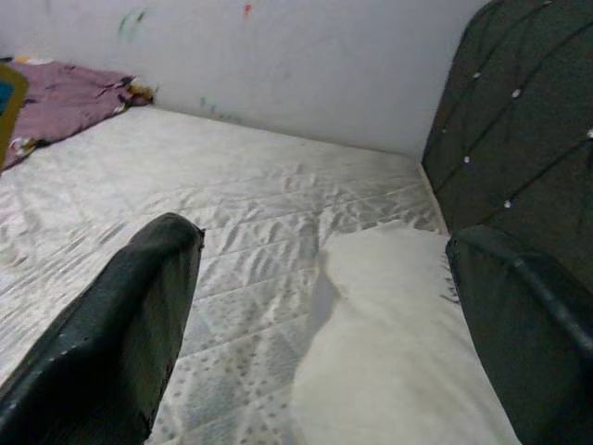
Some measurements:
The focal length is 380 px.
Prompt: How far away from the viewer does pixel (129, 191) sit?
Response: 90.0 centimetres

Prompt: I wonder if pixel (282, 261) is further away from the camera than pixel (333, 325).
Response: yep

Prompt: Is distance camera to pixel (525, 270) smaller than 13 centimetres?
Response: yep

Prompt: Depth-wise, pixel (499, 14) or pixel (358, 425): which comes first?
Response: pixel (358, 425)

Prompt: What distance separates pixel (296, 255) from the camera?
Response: 78.3 centimetres

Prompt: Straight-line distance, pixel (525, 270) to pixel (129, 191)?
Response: 94.2 centimetres

